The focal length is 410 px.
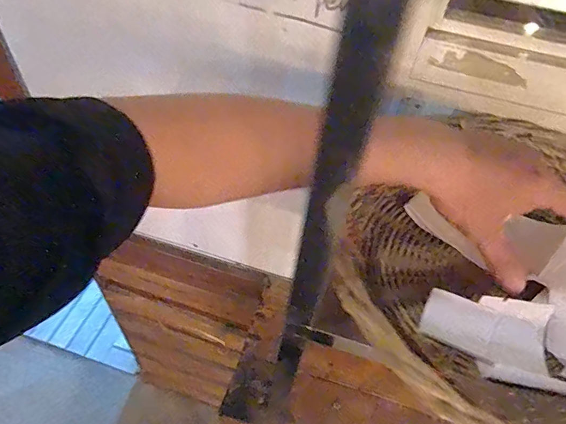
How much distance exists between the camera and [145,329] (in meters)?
1.077

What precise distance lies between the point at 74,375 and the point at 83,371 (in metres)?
0.035

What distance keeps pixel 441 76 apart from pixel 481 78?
1.51 inches

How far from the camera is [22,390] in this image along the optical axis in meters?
1.486

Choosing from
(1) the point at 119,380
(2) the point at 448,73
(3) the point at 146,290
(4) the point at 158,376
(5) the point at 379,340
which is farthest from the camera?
(1) the point at 119,380

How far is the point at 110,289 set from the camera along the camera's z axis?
93.6 centimetres

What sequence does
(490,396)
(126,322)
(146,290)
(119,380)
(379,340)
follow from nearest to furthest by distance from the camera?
(379,340), (490,396), (146,290), (126,322), (119,380)

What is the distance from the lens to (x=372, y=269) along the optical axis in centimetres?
37.5

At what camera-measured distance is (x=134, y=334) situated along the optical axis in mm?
1117

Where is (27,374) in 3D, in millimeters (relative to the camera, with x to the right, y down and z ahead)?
(-932, 595, 1512)

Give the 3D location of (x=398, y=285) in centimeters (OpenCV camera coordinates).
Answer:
(10.4, 6.7, 36.9)

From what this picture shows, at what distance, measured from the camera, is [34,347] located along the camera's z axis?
155.3cm

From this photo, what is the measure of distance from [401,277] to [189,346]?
888 millimetres

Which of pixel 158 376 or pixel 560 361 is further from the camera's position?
pixel 158 376

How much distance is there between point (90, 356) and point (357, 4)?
68.62 inches

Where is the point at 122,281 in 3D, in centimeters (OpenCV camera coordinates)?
(-34.1, 14.8, 87.8)

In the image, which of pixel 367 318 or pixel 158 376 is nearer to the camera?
pixel 367 318

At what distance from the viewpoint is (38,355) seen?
1546 millimetres

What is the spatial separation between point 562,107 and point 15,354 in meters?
1.797

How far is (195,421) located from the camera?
136.6 cm

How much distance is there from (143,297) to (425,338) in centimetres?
74.5

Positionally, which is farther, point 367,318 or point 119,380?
point 119,380

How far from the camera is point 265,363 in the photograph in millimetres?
634
